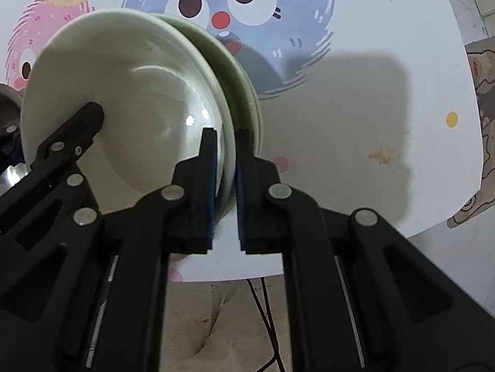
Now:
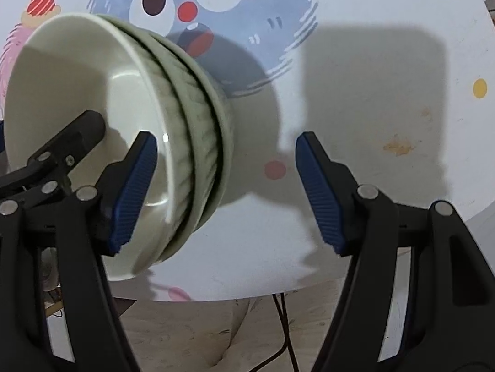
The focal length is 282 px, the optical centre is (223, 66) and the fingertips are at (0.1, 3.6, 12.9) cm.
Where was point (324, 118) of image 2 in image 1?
[327, 125]
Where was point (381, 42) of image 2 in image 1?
[379, 71]
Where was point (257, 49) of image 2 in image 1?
[278, 62]
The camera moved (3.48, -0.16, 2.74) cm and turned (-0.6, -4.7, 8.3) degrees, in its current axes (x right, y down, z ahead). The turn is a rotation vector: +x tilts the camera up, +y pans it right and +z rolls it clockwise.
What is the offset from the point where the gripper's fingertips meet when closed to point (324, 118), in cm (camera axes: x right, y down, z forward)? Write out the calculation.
Match in image 1: (327, 125)
Lens distortion: small
With the camera's turn undone = (327, 125) rotated by (0.6, 4.7, -8.3) degrees = (361, 106)
Parallax in x = 361 - 324 = 37 px
Pixels from centre = 361 - 223 = 138 px
Depth = (focal length · move right - pixels from centre · move ahead) / parallax = (282 · 3.48 - 138 · 2.74) / 37 = (981.36 - 378.12) / 37 = 603.24 / 37 = 16.3 cm
Right of the camera ≈ 6.2 cm
Down from the camera ≈ 3.2 cm
From the fingertips = (right, down, depth) - fingertips = (6.2, 3.2, 16.3) - (0.1, 3.6, 12.9) = (6.1, -0.4, 3.4) cm
Would closing now pinch that exact spot? no
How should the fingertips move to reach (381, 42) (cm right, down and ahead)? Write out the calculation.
Match in image 1: (379, 71)
Lens distortion: too large to triangulate
Depth ≈ 14.8 cm
Right of the camera ≈ 9.4 cm
Down from the camera ≈ -1.4 cm
From the fingertips = (right, down, depth) - fingertips = (9.4, -1.4, 14.8) - (0.1, 3.6, 12.9) = (9.3, -5.0, 1.9) cm
Would closing now pinch that exact spot? no
